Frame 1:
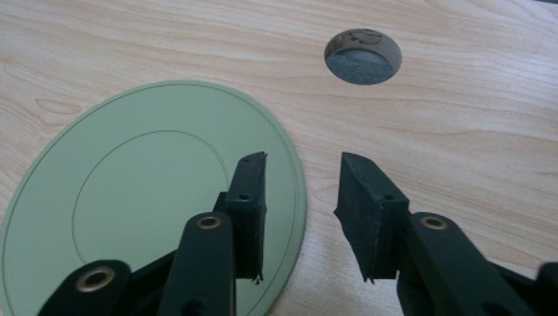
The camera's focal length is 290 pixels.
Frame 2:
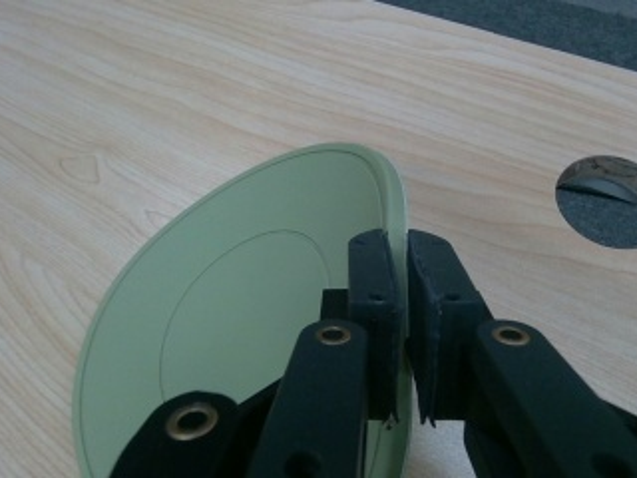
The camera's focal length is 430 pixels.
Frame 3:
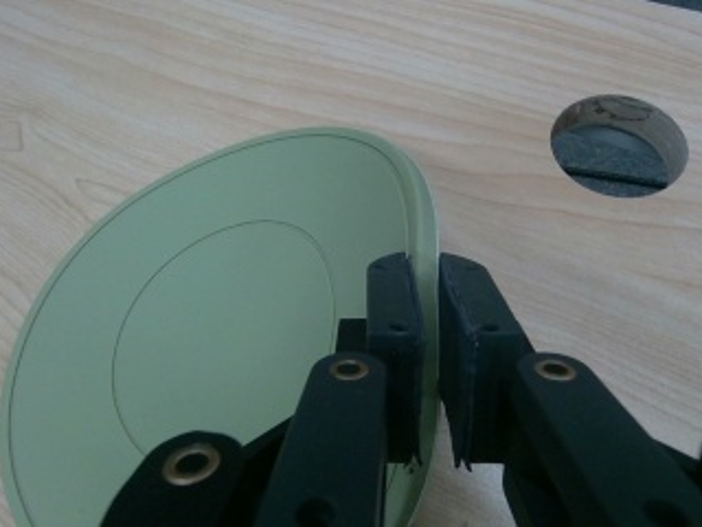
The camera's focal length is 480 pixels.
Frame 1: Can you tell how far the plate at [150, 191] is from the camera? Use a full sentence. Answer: Relative to the camera, the plate at [150, 191] sits at a depth of 15.7cm.
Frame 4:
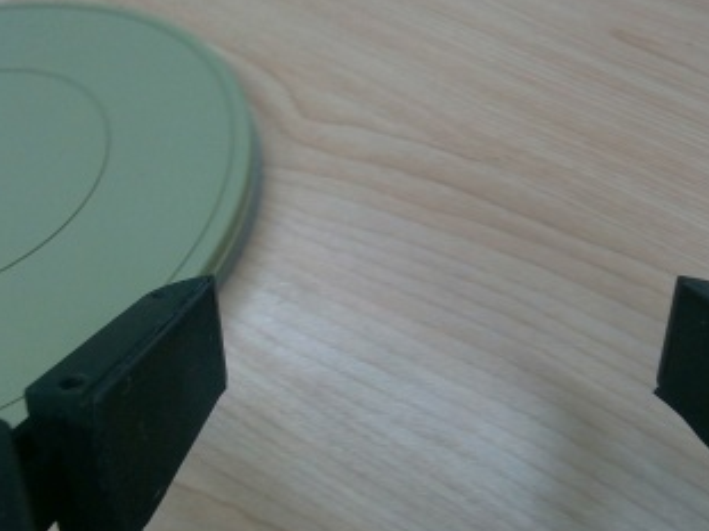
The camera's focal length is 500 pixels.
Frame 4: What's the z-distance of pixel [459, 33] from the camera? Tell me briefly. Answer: From the lens, pixel [459, 33] is about 19.0cm away.
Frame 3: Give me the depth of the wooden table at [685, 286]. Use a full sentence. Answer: The estimated depth of the wooden table at [685, 286] from the camera is 14.9cm.
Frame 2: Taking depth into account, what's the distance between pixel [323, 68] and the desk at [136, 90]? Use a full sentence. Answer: In the real scene, pixel [323, 68] and the desk at [136, 90] are separated by 11.3cm, point to point.
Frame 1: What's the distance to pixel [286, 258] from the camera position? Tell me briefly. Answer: The camera sees pixel [286, 258] at a depth of 13.6cm.
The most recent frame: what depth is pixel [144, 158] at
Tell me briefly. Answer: Pixel [144, 158] sits 15.0cm from the camera.
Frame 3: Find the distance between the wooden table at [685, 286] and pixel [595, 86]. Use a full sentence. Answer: The distance of the wooden table at [685, 286] from pixel [595, 86] is about 9.1cm.
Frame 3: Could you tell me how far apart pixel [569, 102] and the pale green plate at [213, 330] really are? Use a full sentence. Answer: The Euclidean distance from pixel [569, 102] to the pale green plate at [213, 330] measures 16.2cm.
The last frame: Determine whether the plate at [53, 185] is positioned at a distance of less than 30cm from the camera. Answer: yes
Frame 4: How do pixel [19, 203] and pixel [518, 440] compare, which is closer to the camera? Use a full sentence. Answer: Between pixel [19, 203] and pixel [518, 440], the one that comes first in depth is pixel [518, 440].
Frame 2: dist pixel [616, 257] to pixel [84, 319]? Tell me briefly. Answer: The real-world distance between pixel [616, 257] and pixel [84, 319] is approximately 23.2cm.
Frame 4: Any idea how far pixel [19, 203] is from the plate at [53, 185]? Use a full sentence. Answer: The segment joining pixel [19, 203] and the plate at [53, 185] has a length of 1.0cm.
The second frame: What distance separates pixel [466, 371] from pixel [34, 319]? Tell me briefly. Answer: distance from pixel [466, 371] to pixel [34, 319] is roughly 20.2cm
